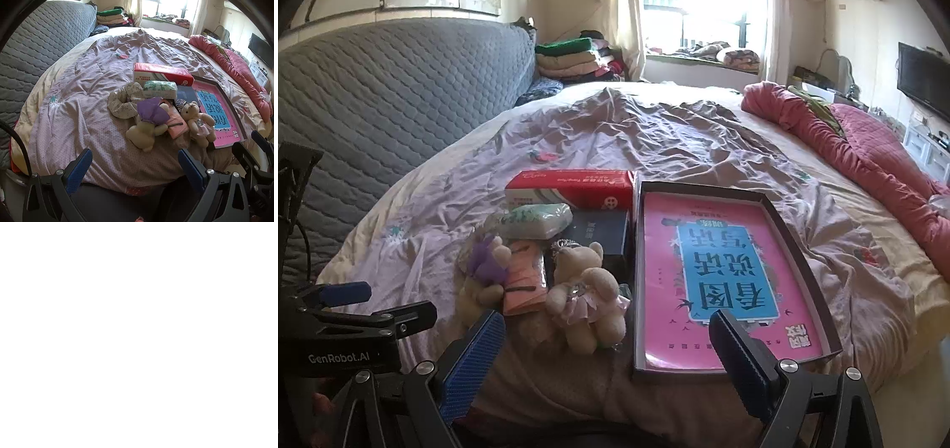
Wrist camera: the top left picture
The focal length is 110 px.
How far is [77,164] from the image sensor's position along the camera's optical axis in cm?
7.7

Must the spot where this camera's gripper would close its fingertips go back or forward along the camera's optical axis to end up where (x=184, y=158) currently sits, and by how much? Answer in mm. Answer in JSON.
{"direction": "back", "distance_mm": 38}

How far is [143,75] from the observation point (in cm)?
25.7

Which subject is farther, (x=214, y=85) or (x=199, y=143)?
(x=214, y=85)

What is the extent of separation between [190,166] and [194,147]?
16.8 centimetres

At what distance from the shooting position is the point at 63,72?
0.344 metres

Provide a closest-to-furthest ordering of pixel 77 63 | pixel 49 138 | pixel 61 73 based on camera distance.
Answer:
pixel 49 138
pixel 61 73
pixel 77 63

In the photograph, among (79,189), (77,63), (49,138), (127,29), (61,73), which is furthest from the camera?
(127,29)

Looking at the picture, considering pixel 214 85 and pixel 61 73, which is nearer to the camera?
pixel 61 73

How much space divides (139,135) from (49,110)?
0.266 metres

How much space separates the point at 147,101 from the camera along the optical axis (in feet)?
0.641

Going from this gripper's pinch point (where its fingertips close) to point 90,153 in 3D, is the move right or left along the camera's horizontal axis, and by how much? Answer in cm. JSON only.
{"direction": "left", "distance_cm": 5.0}

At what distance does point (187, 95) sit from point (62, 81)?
42.4 cm

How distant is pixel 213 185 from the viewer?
4.6 centimetres

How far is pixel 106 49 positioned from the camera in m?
0.489

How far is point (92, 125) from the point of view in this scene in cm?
22.7

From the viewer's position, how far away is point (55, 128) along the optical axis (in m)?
0.208

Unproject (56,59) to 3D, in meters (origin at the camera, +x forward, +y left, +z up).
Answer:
(0.436, 0.504, 0.375)

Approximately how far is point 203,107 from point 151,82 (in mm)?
206

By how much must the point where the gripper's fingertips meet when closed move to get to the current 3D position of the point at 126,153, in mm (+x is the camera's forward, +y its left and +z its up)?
(69, 19, -32)

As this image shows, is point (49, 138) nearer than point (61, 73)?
Yes

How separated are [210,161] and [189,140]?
112mm

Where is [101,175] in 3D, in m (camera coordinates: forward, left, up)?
(0.177, 0.067, -0.110)

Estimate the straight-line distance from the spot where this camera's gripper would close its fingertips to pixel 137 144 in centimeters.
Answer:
7.0

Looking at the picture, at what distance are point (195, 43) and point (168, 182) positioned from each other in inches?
54.27

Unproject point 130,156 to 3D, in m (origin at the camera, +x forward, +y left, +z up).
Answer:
(0.197, 0.010, -0.073)

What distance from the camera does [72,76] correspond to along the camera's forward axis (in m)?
0.328
